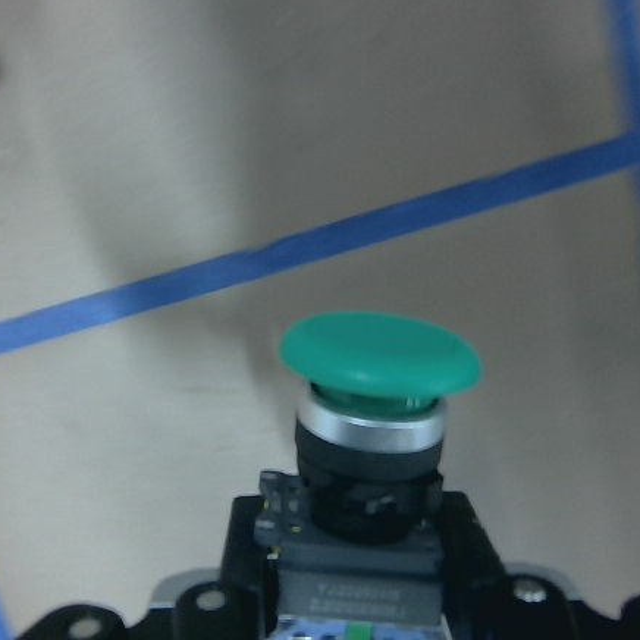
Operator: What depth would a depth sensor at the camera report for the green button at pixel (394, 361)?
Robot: 11.8 centimeters
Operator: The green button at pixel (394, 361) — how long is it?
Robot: 3.6 centimeters
